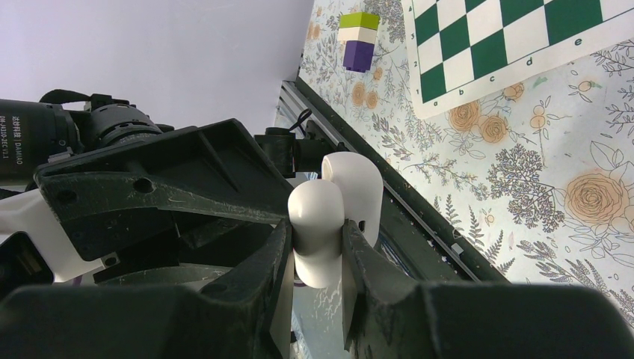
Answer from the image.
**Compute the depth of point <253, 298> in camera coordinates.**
About 0.061 m

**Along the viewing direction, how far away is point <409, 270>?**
About 0.430 m

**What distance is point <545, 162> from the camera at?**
About 0.280 m

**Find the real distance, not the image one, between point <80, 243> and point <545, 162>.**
About 0.344 m

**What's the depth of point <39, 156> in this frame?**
About 0.200 m

